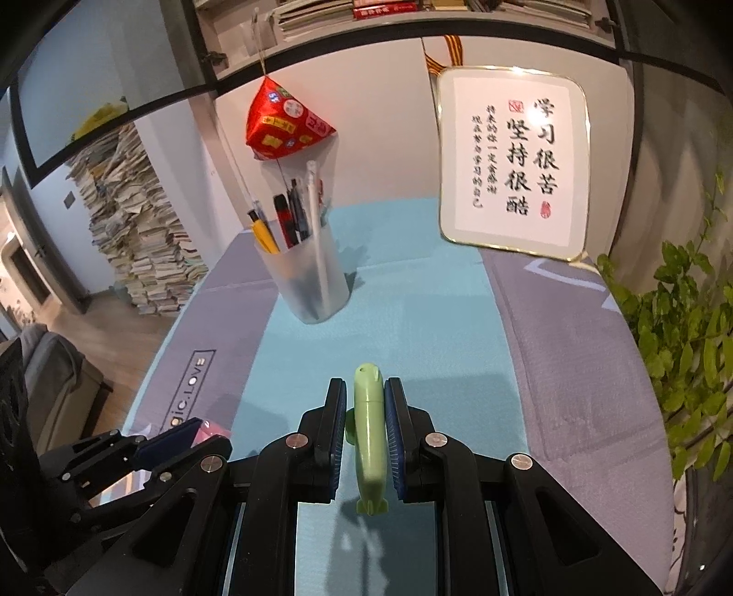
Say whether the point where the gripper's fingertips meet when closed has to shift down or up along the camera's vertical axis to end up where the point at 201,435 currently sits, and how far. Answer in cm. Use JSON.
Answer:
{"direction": "down", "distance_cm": 4.2}

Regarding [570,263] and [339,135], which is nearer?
[570,263]

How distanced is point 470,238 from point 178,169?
2.470 ft

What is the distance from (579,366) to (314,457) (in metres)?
0.237

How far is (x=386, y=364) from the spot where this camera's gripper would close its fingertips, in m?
0.119

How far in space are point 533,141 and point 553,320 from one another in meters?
0.209

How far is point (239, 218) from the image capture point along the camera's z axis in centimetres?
69.9

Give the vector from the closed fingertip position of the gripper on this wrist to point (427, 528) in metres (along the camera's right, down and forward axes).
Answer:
(0.041, 0.107, 0.015)

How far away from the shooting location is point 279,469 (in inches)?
2.55

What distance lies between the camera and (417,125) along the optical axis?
20.28 inches

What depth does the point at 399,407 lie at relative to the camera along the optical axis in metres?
0.097

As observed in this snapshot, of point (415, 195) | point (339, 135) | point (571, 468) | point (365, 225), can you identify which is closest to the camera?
point (571, 468)

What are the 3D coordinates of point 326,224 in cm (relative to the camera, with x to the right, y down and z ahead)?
(-3.4, -8.1, 24.9)

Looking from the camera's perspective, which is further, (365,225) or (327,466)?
(365,225)

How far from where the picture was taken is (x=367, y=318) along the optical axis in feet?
0.948

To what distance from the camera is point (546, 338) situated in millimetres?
223

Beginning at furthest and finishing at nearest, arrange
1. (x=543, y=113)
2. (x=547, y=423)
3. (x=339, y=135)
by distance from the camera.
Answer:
(x=339, y=135) > (x=543, y=113) > (x=547, y=423)

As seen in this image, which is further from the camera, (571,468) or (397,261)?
(397,261)

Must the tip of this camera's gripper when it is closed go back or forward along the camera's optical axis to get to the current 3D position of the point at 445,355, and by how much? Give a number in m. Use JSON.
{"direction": "forward", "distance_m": 0.110}

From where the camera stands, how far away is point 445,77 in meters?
0.255

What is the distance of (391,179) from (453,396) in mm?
569

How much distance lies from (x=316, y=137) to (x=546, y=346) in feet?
1.918

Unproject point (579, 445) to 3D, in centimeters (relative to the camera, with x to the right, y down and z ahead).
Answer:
(16.3, 10.0, 15.0)

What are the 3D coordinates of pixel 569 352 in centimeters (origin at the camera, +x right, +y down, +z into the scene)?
(18.6, 3.6, 20.5)

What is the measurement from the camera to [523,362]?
0.213 meters

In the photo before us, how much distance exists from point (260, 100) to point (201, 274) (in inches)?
30.96

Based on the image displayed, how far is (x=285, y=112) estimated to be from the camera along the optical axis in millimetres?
441
